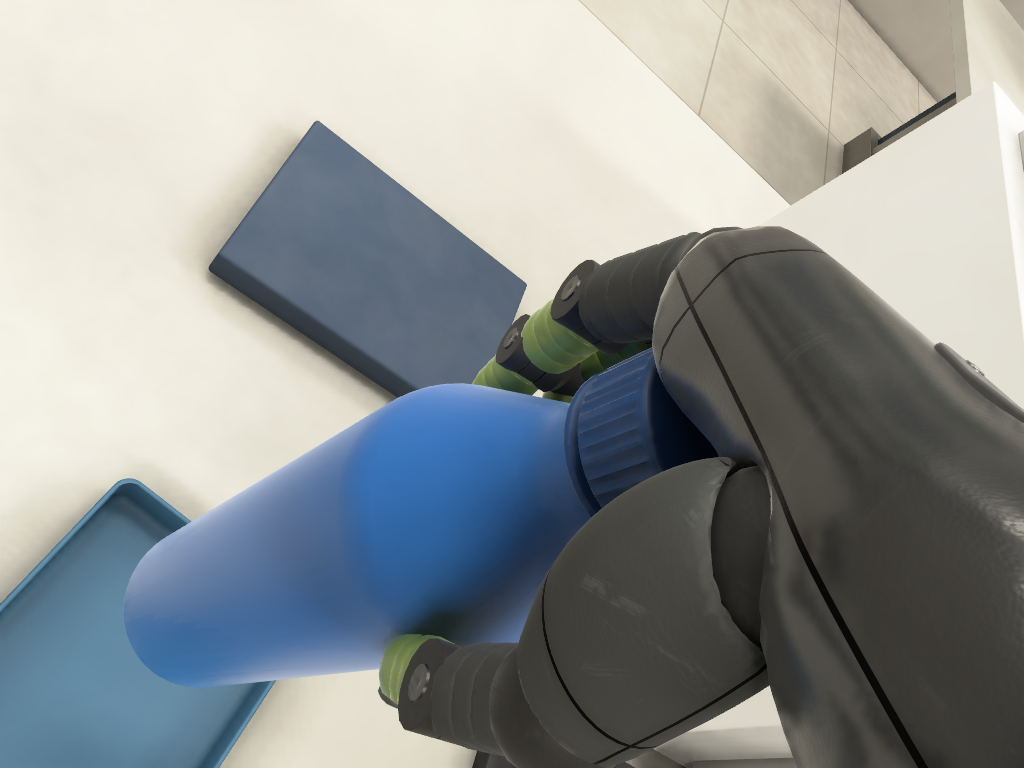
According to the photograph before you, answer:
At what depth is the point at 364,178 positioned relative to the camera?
0.656 metres

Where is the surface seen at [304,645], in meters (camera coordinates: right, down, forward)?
(-0.052, 0.066, 0.210)

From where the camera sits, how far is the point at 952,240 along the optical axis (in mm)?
678

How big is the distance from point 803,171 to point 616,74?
2154 mm

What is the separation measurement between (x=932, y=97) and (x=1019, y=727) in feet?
15.433

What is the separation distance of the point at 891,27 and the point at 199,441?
423.5 cm

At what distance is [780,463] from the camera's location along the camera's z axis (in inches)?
3.70

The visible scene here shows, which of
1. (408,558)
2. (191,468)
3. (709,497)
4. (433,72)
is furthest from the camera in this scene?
(433,72)

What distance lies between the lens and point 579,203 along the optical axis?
85.3cm

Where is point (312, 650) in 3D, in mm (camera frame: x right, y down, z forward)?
(-50, 67, 210)

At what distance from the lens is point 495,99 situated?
0.832m

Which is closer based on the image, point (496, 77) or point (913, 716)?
point (913, 716)

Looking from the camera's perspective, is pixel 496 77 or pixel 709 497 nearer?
pixel 709 497

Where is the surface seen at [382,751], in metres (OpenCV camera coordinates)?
(-0.082, 0.233, 0.527)

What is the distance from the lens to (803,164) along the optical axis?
2928mm

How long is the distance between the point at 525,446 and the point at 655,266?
0.041m

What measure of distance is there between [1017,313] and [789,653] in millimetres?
602

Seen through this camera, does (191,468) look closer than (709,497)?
No

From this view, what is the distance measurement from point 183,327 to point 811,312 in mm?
511

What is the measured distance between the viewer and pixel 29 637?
43.5 centimetres

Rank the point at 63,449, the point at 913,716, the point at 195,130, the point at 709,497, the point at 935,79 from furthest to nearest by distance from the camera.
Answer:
the point at 935,79 → the point at 195,130 → the point at 63,449 → the point at 709,497 → the point at 913,716

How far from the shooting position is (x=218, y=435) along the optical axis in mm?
538

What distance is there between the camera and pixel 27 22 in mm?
562
